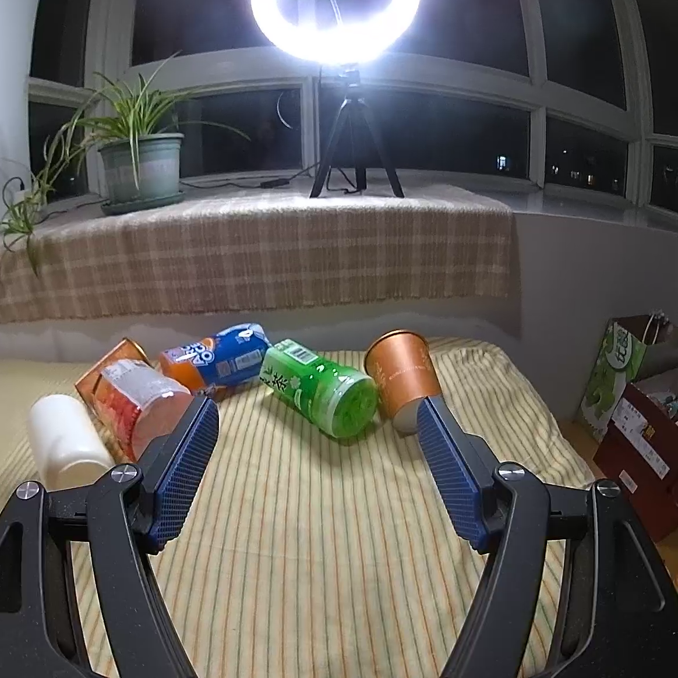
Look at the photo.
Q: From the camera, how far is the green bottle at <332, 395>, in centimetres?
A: 29.9 centimetres.
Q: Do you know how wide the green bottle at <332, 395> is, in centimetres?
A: 5.8 centimetres.
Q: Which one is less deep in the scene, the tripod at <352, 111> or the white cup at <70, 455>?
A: The white cup.
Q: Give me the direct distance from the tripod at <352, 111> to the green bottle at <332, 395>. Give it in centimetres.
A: 38.5 centimetres.
